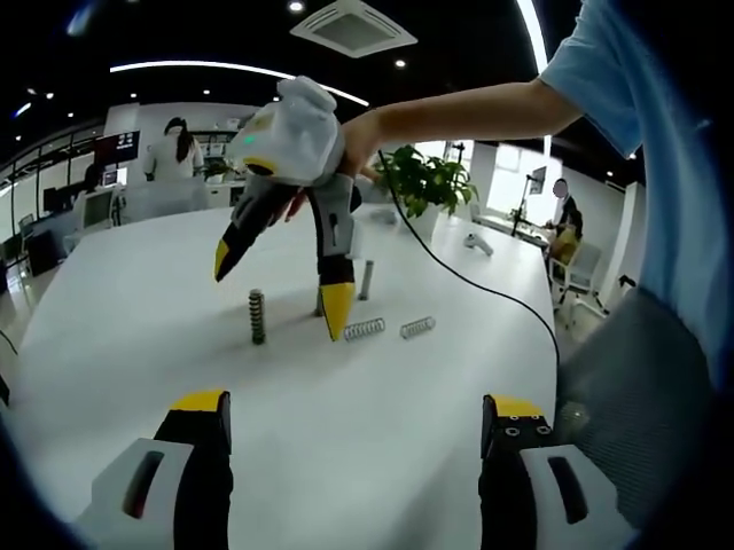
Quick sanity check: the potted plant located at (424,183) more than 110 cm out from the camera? no
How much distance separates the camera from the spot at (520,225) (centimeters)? Around 286.8 cm.
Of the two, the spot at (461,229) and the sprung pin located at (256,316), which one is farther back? It would be the spot at (461,229).
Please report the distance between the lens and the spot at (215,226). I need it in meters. Estimated at 0.623 m.
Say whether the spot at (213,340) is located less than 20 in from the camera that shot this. yes
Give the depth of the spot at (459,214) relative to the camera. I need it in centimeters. It's roughly 425.5 cm from the lens.
